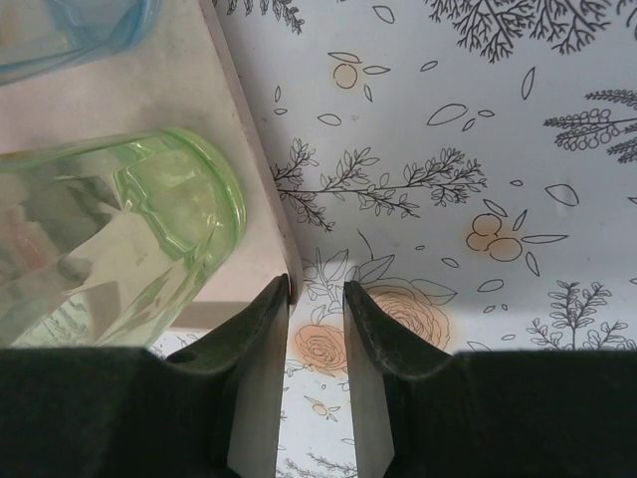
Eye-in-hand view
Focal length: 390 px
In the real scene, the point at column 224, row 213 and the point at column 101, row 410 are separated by 11.1 cm, point to point.
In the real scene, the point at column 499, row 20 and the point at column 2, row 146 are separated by 23.3 cm, point to point.
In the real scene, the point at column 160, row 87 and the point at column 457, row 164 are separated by 10.8 cm, point to point.
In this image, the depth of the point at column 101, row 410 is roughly 3.2 cm.
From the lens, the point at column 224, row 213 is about 13.9 cm away.
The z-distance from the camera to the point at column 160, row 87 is 14.3 cm.
